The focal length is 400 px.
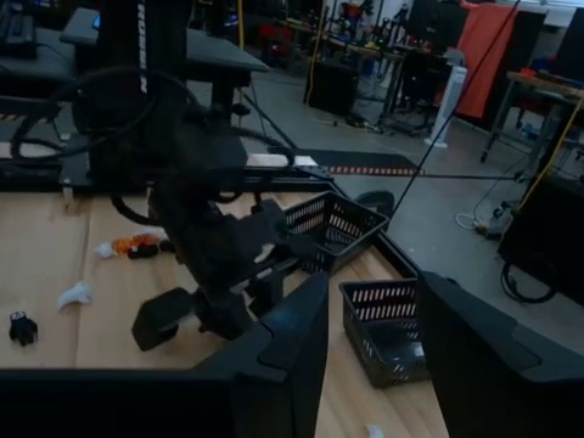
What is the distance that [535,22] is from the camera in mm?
4122

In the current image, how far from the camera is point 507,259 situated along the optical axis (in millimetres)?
2244

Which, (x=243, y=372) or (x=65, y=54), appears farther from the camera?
(x=65, y=54)

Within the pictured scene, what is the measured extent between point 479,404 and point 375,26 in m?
5.091

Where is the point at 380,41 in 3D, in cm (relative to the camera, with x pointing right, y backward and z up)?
(102.6, -448.1, 204.9)

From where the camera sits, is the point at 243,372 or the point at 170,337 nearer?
the point at 243,372

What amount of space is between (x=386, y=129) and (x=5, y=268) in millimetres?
4362

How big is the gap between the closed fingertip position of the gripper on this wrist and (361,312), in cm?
34.5

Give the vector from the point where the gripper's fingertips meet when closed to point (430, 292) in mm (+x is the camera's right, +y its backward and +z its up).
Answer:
(10, 18, 2)

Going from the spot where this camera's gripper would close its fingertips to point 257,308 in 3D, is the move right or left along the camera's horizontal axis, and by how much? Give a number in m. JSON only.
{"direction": "left", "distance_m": 0.056}

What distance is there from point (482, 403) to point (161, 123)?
33.3cm

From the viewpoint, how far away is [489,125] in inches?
185.66

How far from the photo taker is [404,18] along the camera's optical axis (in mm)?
4300

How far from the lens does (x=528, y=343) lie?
6.2 centimetres

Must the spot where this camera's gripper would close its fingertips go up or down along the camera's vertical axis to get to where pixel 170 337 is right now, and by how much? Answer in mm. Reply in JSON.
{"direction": "down", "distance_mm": 90}

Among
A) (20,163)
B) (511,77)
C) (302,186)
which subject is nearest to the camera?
(20,163)

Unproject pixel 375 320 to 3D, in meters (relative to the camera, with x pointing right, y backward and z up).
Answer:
(0.096, -0.445, -0.117)

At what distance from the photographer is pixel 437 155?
395.6 cm

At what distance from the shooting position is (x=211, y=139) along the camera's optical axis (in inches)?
13.19

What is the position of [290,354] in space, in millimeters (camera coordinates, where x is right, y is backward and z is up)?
(0, -63, -22)

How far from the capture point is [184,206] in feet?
1.171

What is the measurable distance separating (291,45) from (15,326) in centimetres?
578.4

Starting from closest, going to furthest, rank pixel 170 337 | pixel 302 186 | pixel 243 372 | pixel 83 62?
pixel 243 372 < pixel 170 337 < pixel 302 186 < pixel 83 62

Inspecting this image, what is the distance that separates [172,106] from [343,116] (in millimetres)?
4424

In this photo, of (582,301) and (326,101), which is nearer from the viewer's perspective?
(582,301)

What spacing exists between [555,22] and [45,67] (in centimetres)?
499.8

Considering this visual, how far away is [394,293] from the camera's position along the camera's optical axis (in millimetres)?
444
